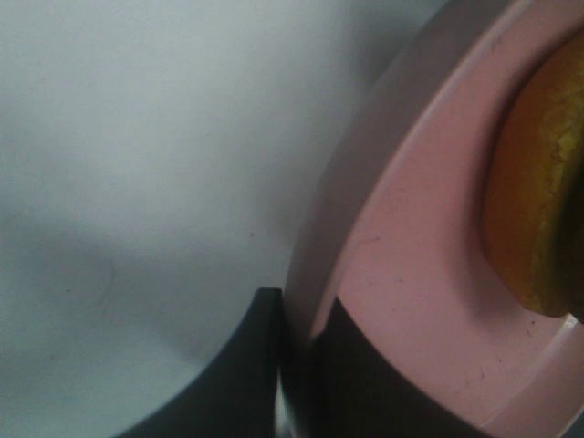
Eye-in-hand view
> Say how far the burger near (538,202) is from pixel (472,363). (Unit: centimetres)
About 6.3 cm, straight-line.
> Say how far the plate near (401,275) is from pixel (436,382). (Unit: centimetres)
About 4.6 cm, straight-line.
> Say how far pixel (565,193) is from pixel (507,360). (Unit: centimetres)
About 7.1 cm, straight-line.
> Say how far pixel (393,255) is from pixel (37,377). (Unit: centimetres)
About 17.3 cm, straight-line.
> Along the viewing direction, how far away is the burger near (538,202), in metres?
Around 0.112 m.
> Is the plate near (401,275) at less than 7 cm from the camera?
no
